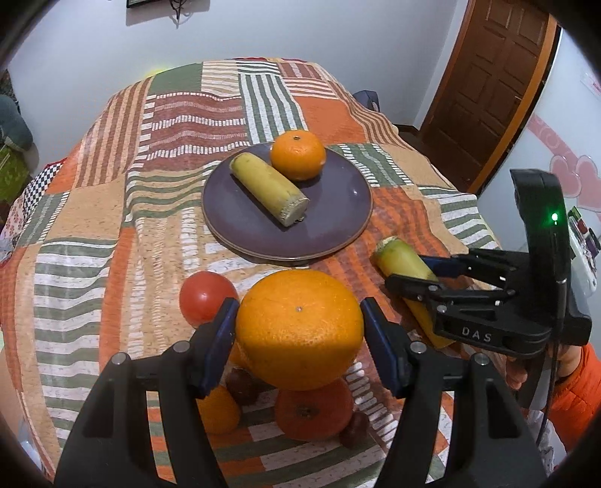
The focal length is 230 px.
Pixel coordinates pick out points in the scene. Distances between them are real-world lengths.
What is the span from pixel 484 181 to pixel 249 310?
1.362 m

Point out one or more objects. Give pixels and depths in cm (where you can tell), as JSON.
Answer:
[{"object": "cut yellow-green stalk", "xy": [269, 189], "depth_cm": 22.5}, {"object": "purple plate", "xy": [331, 225], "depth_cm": 23.9}, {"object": "patchwork cloth", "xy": [94, 210]}, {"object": "red tomato", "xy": [204, 302], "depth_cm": 14.5}, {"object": "darker orange fruit", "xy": [313, 413], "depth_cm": 10.2}, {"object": "large orange", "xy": [298, 329], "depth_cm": 8.8}]

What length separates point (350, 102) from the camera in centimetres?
47.7

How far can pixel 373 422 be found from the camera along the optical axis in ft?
0.382

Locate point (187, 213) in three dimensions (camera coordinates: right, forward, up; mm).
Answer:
(-120, 222, 30)

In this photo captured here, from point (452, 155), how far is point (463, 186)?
11.29 inches

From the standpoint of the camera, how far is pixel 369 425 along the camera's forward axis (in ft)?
0.367

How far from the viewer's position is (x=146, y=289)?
174 mm

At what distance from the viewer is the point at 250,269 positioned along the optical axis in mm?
200

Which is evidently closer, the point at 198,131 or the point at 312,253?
the point at 312,253

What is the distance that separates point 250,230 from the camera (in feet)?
0.734

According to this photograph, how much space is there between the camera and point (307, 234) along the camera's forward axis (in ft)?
0.761

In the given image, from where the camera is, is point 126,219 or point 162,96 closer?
point 126,219

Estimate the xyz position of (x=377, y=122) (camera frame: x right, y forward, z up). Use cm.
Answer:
(16.9, 44.5, 26.6)

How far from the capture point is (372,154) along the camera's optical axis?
1.141ft

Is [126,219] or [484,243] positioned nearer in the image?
[126,219]

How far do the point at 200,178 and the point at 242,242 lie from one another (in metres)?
0.128

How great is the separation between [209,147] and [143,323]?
10.85 inches
